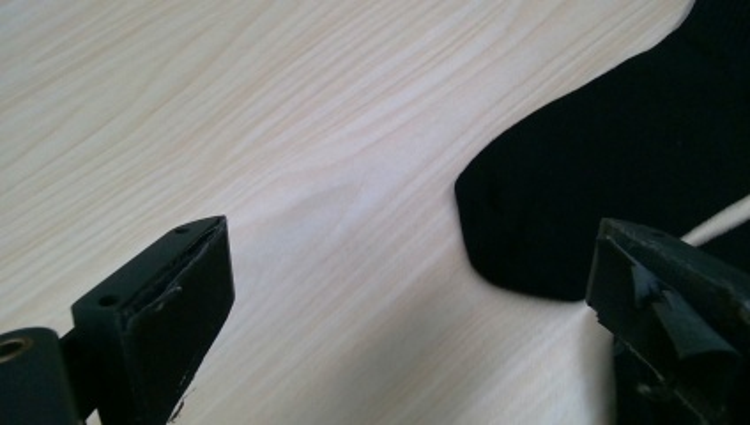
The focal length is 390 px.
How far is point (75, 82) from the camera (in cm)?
21.7
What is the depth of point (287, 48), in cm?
21.5
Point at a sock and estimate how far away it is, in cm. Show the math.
Location: (632, 153)
Edges: (580, 89), (679, 234)
Apparent size = sqrt((679 - 580)**2 + (234 - 89)**2) = 176 px
True size ~ 8.0 cm
Distance from the camera = focal length * true size / apparent size = 390 * 8.0 / 176 = 17.7 cm
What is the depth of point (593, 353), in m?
0.150
